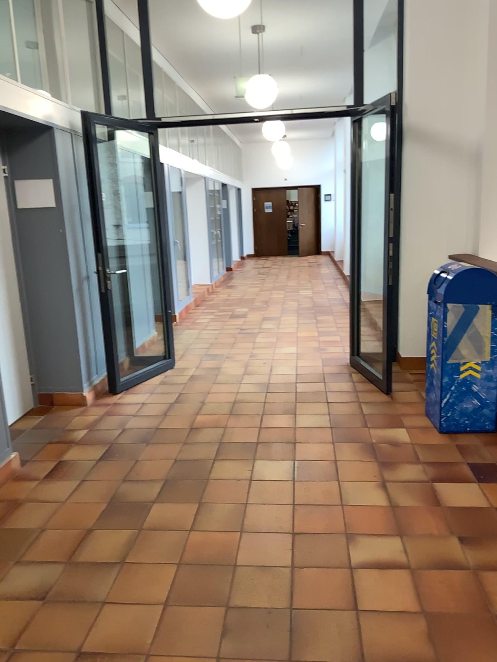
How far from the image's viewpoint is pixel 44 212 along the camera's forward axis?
13.7 ft

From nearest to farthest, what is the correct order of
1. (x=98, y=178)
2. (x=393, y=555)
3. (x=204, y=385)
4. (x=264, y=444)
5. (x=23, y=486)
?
1. (x=393, y=555)
2. (x=23, y=486)
3. (x=264, y=444)
4. (x=98, y=178)
5. (x=204, y=385)

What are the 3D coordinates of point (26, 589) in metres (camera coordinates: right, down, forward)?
(-0.91, 1.09, 2.26)

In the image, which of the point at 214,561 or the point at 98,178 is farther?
the point at 98,178

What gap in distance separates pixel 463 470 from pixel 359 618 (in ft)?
4.47

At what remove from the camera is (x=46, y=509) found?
9.38ft

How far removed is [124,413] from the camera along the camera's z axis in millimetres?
4199

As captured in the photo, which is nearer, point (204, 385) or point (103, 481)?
point (103, 481)

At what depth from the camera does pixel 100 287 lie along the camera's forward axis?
181 inches

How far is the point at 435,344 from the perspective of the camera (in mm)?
3570

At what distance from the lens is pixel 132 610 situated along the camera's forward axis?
2.12m

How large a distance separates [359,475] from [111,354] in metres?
2.54

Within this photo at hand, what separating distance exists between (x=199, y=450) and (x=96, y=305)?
5.69ft

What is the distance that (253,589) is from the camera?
7.27 feet

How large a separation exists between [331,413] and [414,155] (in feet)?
8.11

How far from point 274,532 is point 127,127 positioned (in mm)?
3585

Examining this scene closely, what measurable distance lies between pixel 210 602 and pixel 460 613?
95 centimetres

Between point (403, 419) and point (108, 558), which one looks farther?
point (403, 419)

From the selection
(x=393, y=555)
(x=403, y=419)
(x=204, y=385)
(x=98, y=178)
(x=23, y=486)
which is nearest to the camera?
(x=393, y=555)

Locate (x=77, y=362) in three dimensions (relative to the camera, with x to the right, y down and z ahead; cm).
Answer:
(-136, 31, 442)

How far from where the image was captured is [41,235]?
4199mm

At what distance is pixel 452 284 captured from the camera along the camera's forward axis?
3387mm

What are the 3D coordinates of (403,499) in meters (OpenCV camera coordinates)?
(0.81, 0.91, 2.84)
